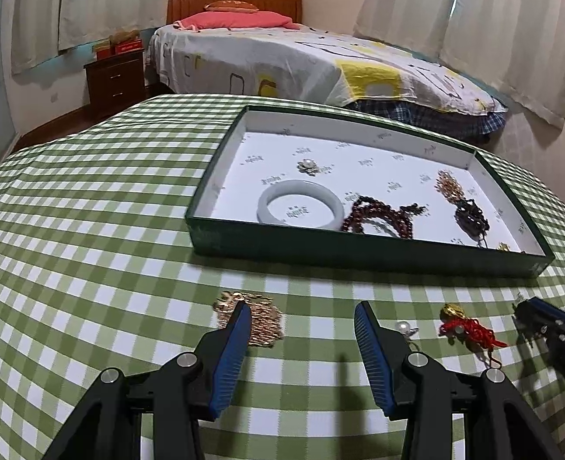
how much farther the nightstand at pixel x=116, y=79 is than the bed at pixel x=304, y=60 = 95 centimeters
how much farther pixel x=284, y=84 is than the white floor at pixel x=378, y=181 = 33 centimeters
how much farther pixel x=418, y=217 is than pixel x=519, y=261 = 7 centimeters
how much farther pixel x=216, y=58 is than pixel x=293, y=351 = 69 centimeters
